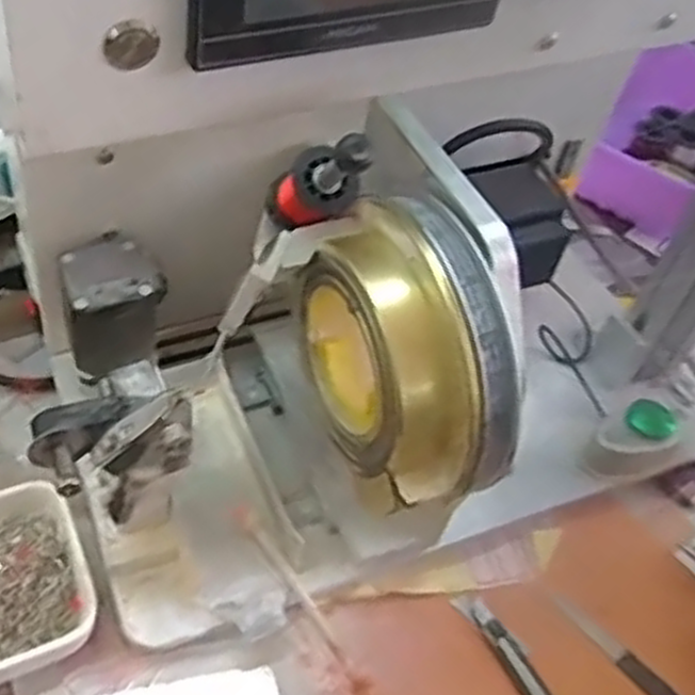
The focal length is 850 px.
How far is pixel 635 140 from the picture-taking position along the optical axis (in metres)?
0.677

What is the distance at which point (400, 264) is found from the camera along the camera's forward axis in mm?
317

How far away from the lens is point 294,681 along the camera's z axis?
1.339ft

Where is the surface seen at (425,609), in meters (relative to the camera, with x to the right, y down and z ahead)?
(0.036, 0.126, 0.443)

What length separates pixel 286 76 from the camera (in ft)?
1.177

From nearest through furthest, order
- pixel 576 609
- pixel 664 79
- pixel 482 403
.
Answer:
pixel 482 403 < pixel 576 609 < pixel 664 79

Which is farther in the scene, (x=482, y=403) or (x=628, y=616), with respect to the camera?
(x=628, y=616)

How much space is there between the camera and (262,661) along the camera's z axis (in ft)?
1.355

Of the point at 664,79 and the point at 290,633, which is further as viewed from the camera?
the point at 664,79

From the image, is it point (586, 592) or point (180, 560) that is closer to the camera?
point (180, 560)

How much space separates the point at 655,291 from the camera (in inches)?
18.83

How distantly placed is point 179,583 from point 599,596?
0.208 m

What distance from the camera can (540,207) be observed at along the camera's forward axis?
46.7 centimetres

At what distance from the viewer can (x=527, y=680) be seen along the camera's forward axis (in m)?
0.427

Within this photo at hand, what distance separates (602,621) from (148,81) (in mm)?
336

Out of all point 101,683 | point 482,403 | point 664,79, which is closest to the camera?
point 482,403

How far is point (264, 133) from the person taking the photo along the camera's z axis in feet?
1.385

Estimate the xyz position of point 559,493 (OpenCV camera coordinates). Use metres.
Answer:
(0.107, 0.073, 0.471)

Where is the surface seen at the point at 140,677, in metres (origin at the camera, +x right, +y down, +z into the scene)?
(-0.096, 0.149, 0.397)

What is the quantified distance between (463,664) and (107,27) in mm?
327

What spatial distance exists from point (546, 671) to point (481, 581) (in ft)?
0.155

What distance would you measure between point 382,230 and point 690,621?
271mm

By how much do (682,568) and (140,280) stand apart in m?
0.315
